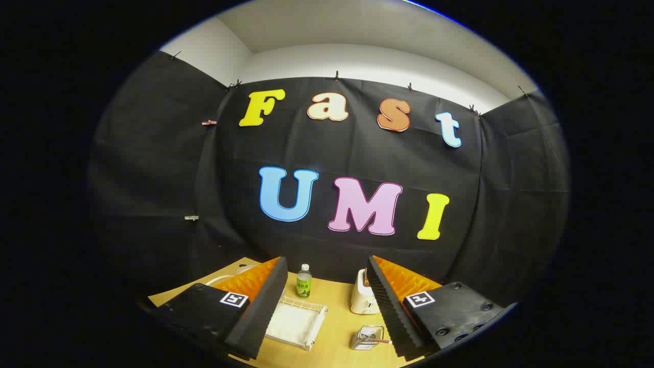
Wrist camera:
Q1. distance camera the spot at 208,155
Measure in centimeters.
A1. 85.4 cm

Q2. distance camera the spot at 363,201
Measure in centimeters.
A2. 80.5 cm

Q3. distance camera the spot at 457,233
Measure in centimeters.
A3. 76.3 cm

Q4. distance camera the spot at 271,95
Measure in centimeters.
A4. 86.6 cm

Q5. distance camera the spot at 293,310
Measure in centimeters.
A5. 45.2 cm

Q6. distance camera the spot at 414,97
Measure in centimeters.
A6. 79.7 cm

